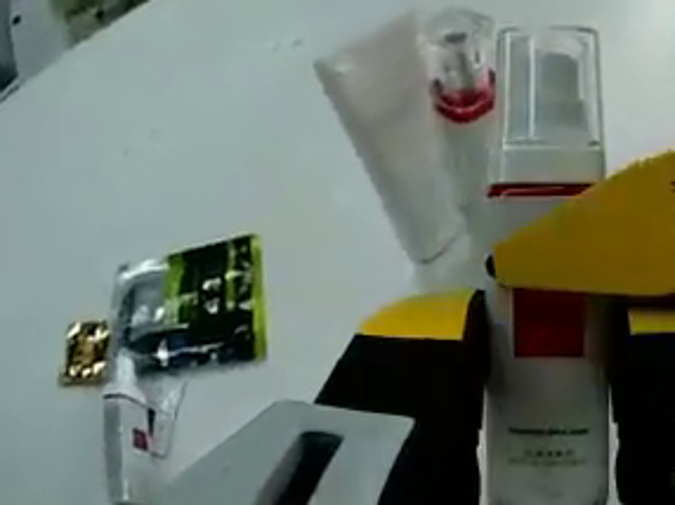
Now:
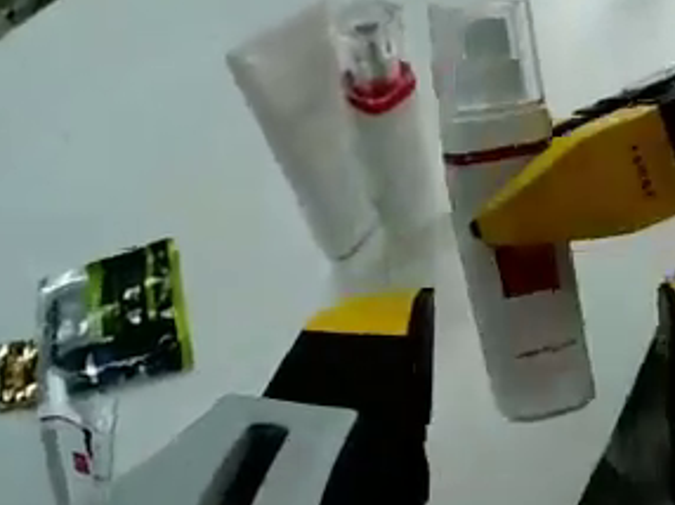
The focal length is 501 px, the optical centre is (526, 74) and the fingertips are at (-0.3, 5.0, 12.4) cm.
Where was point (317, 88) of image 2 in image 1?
[405, 96]
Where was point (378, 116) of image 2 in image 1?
[466, 125]
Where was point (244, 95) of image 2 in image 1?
[331, 102]
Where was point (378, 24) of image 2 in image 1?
[467, 34]
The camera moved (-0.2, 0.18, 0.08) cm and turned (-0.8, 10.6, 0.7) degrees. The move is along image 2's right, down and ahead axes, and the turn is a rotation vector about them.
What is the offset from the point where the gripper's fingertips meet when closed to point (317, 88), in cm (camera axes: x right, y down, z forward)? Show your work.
Same point in image 1: (405, 96)
Lens distortion: too large to triangulate
Estimated depth ≈ 22.8 cm
Right of the camera ≈ -10.2 cm
Down from the camera ≈ 0.7 cm
Offset = (right, down, depth) − fingertips = (-10.2, 0.7, 22.8) − (-0.3, 5.0, 12.4) = (-9.9, -4.3, 10.4) cm
Would closing now pinch that exact spot? no
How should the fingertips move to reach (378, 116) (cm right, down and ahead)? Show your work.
Same point in image 1: (466, 125)
Lens distortion: small
Without the rotation = (466, 125) rotated by (0.8, -10.6, -0.7) degrees = (369, 121)
Shift in x = 369 − 378 = -9 px, too small to triangulate
Estimated depth ≈ 26.2 cm
Right of the camera ≈ -8.0 cm
Down from the camera ≈ 2.3 cm
Offset = (right, down, depth) − fingertips = (-8.0, 2.3, 26.2) − (-0.3, 5.0, 12.4) = (-7.7, -2.7, 13.8) cm
Would closing now pinch that exact spot? no
